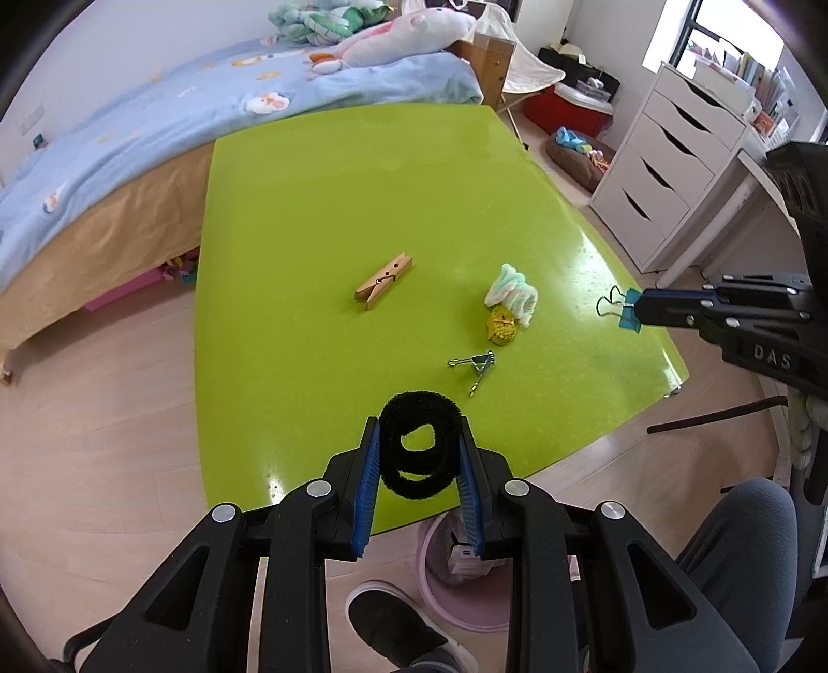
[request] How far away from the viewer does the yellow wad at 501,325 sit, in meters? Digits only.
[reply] 0.237
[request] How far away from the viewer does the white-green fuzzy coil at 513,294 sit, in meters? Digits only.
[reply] 0.236
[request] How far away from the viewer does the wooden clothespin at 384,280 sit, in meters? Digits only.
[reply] 0.246
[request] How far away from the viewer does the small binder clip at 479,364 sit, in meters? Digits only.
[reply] 0.234
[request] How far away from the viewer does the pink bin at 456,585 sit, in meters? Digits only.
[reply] 0.433
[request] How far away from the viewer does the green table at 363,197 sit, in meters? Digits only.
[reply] 0.308
